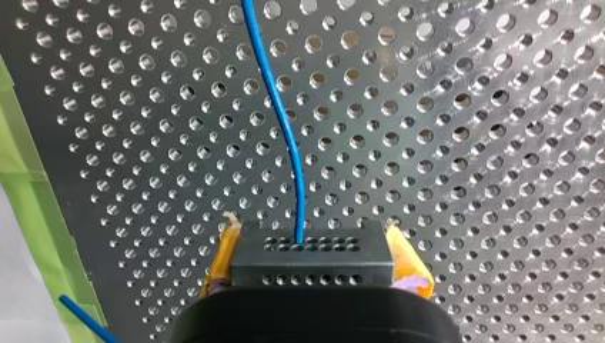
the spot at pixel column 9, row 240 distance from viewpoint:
346 millimeters
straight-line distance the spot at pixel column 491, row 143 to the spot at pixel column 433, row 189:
44 millimeters
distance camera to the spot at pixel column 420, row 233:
292 millimeters
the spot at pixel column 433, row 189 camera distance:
274 millimeters
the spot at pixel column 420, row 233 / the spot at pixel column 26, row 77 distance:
273 millimeters
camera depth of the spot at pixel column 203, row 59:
251 millimeters
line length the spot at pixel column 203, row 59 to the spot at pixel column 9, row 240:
234 millimeters
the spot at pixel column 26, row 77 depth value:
270 millimeters
